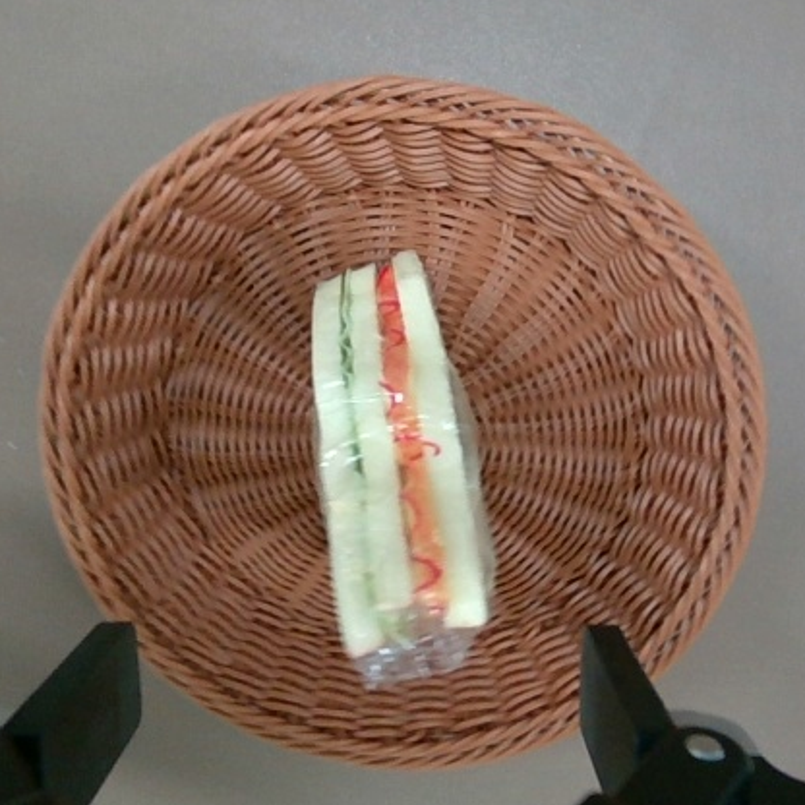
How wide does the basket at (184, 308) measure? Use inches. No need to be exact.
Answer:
approximately 11 inches
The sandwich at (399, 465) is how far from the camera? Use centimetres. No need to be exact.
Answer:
approximately 25 centimetres
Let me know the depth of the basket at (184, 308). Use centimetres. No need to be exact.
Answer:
approximately 33 centimetres
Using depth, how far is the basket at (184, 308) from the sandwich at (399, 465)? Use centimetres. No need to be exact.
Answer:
approximately 14 centimetres
